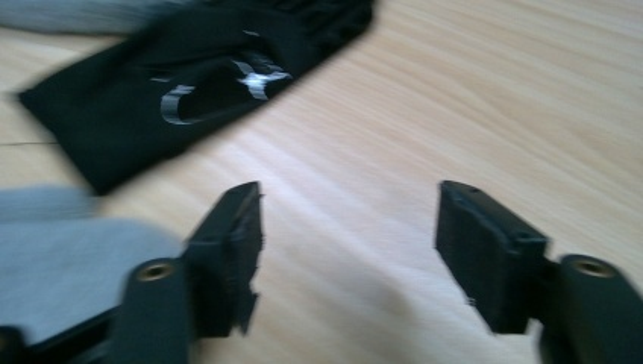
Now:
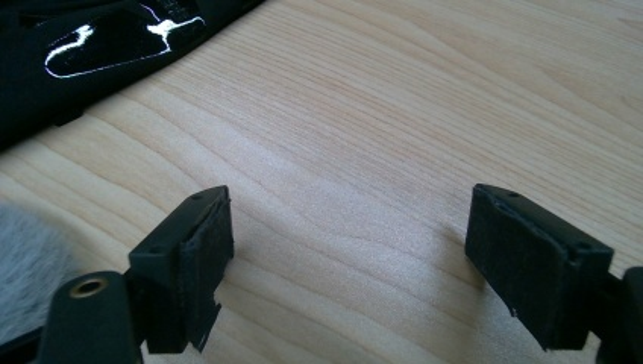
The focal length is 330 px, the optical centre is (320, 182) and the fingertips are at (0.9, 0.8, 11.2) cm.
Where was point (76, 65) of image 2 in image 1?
[184, 113]
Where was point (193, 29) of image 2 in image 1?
[277, 83]
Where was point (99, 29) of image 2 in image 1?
[202, 82]
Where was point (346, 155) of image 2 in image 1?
[405, 199]
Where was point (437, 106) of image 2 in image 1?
[482, 161]
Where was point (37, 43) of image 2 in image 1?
[155, 93]
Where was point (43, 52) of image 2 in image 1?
[159, 101]
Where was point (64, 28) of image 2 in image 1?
[175, 80]
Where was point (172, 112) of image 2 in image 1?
[263, 153]
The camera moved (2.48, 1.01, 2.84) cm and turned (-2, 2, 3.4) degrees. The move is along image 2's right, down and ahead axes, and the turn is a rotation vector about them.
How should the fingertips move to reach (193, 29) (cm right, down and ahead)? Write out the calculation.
Match in image 1: (277, 83)
Lens distortion: small
Corrected for the turn = (277, 83) rotated by (2, -2, -3.4) degrees = (258, 73)
Parallax in x = 258 - 193 = 65 px
Pixels from centre = 258 - 320 = -62 px
Depth = (focal length * move right - pixels from centre * move ahead) / parallax = (330 * 2.48 - (-62) * 2.84) / 65 = (818.4 - (-176.08)) / 65 = 994.48 / 65 = 15.3 cm
Right of the camera = (x - centre x) * depth / focal length = (193 - 320) * 15.3 / 330 = -5.9 cm
Down from the camera = (y - centre y) * depth / focal length = (29 - 182) * 15.3 / 330 = -7.1 cm
From the fingertips = (right, down, depth) - fingertips = (-5.9, -7.1, 15.3) - (0.9, 0.8, 11.2) = (-6.8, -7.9, 4.1) cm
Between the fingers? no
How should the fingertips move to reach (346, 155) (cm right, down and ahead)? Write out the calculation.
Match in image 1: (405, 199)
Lens distortion: small
Corrected for the turn = (405, 199) rotated by (2, -2, -3.4) degrees = (393, 183)
Parallax in x = 393 - 346 = 47 px
Pixels from centre = 393 - 320 = 73 px
Depth = (focal length * move right - pixels from centre * move ahead) / parallax = (330 * 2.48 - 73 * 2.84) / 47 = (818.4 - 207.32) / 47 = 611.08 / 47 = 13.0 cm
Right of the camera = (x - centre x) * depth / focal length = (346 - 320) * 13.0 / 330 = 1.0 cm
Down from the camera = (y - centre y) * depth / focal length = (155 - 182) * 13.0 / 330 = -1.1 cm
From the fingertips = (right, down, depth) - fingertips = (1.0, -1.1, 13.0) - (0.9, 0.8, 11.2) = (0.1, -1.9, 1.8) cm
Between the fingers? no
